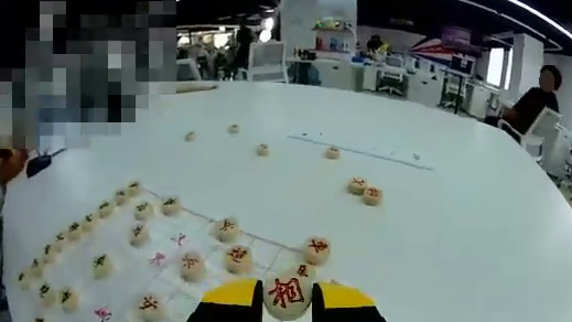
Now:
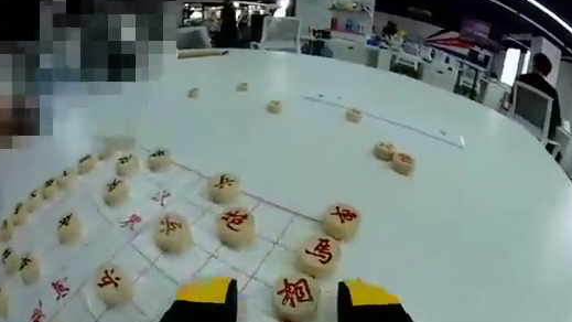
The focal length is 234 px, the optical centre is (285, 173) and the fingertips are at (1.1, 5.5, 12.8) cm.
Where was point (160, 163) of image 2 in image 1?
[171, 210]
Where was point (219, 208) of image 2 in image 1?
[225, 246]
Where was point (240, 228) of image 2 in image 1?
[242, 261]
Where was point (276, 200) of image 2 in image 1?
[267, 236]
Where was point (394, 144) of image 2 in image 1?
[366, 179]
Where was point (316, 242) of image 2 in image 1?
[297, 267]
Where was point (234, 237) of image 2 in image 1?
[237, 267]
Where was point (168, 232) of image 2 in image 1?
[189, 266]
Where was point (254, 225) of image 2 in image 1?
[251, 257]
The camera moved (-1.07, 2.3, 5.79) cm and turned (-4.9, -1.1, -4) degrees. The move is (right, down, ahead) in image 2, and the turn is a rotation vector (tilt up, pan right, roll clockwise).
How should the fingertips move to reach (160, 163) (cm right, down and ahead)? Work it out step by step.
In image 1: (171, 210)
Lens distortion: too large to triangulate
Depth by eye: about 21.2 cm
Right of the camera: about -12.7 cm
Down from the camera: about -1.0 cm
From the fingertips = (right, down, depth) - fingertips = (-12.7, -1.0, 21.2) - (1.1, 5.5, 12.8) = (-13.8, -6.5, 8.4) cm
Would the fingertips close on that exact spot? no
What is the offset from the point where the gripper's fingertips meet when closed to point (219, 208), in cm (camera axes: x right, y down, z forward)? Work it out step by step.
In image 1: (225, 246)
Lens distortion: too large to triangulate
Depth by eye: about 17.7 cm
Right of the camera: about -5.2 cm
Down from the camera: about 2.8 cm
From the fingertips = (right, down, depth) - fingertips = (-5.2, 2.8, 17.7) - (1.1, 5.5, 12.8) = (-6.3, -2.7, 4.9) cm
Would the fingertips close on that exact spot? no
